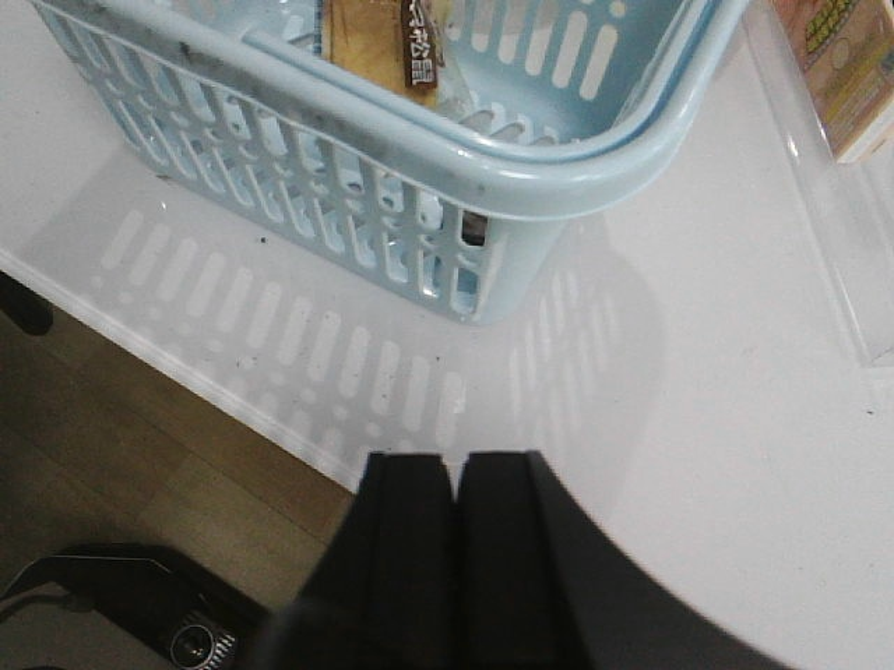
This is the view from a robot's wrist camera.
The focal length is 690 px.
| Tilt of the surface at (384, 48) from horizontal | 38° |
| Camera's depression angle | 66° |
